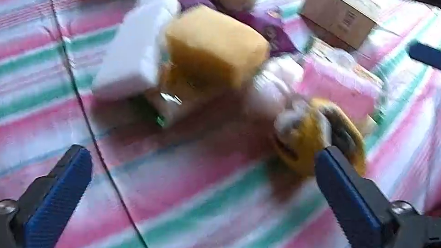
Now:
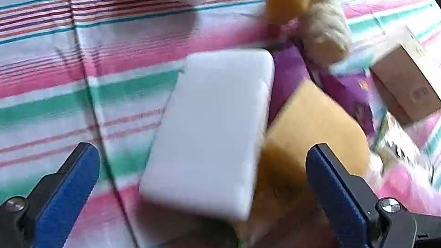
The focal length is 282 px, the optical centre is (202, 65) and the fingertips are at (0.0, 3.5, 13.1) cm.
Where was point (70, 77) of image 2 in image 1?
[53, 39]
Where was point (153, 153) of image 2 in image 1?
[101, 67]
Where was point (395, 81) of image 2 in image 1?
[324, 16]
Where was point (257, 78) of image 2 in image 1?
[159, 7]
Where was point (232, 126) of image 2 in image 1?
[143, 34]
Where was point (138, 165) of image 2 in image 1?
[93, 79]
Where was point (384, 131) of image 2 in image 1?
[310, 49]
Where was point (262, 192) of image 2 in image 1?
[178, 82]
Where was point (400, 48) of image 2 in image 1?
out of view
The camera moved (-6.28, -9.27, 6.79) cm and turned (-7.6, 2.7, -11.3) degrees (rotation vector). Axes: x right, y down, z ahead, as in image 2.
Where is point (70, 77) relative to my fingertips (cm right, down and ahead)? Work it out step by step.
Match in image 1: (53, 39)
Lens distortion: too large to triangulate
Depth by eye ≈ 16.2 cm
Right of the camera ≈ -8.2 cm
Down from the camera ≈ 0.7 cm
Offset = (right, down, depth) - fingertips = (-8.2, 0.7, 16.2) - (0.0, 3.5, 13.1) = (-8.2, -2.8, 3.1) cm
Would closing now pinch that exact spot? no
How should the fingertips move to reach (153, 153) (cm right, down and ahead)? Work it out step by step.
Match in image 1: (101, 67)
Lens distortion: small
With the camera's turn undone = (101, 67) rotated by (7.6, -2.7, 11.3) degrees = (90, 7)
Shift in y = 7 - 153 = -146 px
Pixels from centre = 7 - 65 = -58 px
Depth = (focal length × move down - pixels from centre × move ahead) / shift = (282 × (-9.27) - (-58) × 6.79) / (-146) = (-2614.14 - (-393.82)) / (-146) = -2220.32 / (-146) = 15.2 cm
Right of the camera ≈ -2.7 cm
Down from the camera ≈ 4.9 cm
Offset = (right, down, depth) - fingertips = (-2.7, 4.9, 15.2) - (0.0, 3.5, 13.1) = (-2.7, 1.4, 2.1) cm
Would closing now pinch that exact spot? no
